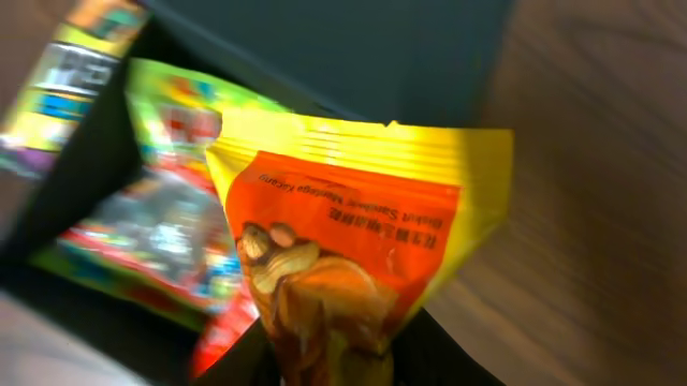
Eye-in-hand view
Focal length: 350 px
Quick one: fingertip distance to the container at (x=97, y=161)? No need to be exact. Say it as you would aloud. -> two hundred fourteen millimetres
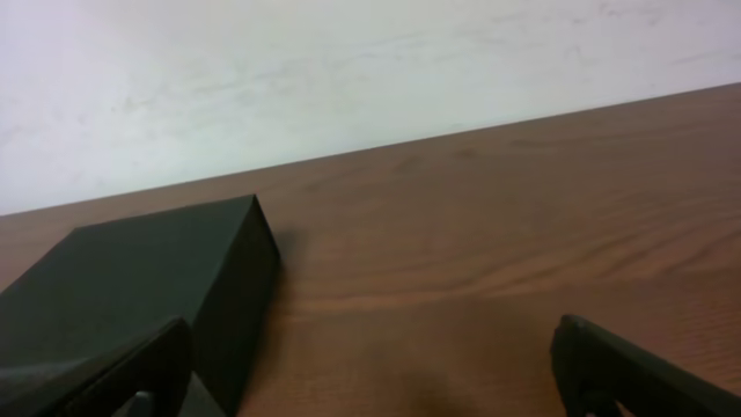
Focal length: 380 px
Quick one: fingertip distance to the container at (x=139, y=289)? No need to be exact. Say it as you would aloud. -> two hundred fifty-one millimetres
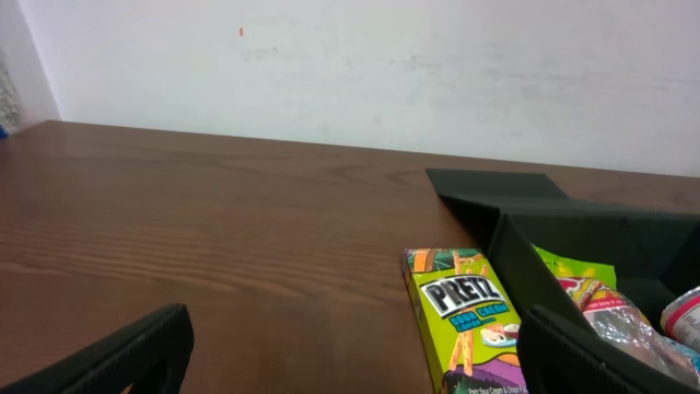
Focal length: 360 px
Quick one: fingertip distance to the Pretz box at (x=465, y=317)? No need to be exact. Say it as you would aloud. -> two hundred six millimetres
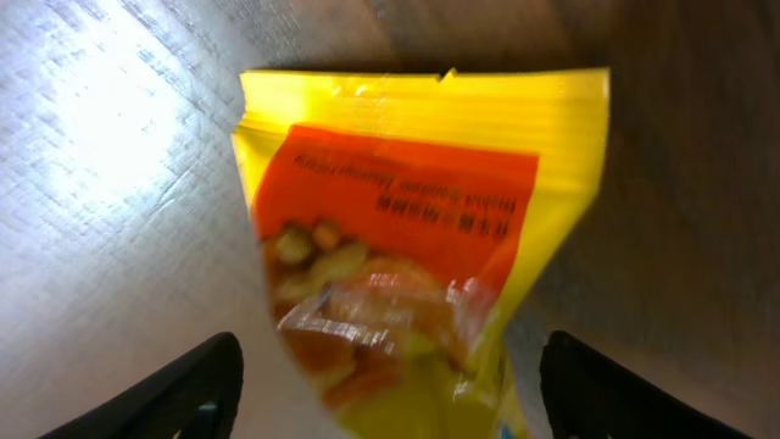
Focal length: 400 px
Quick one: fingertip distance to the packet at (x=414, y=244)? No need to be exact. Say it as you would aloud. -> fifty millimetres
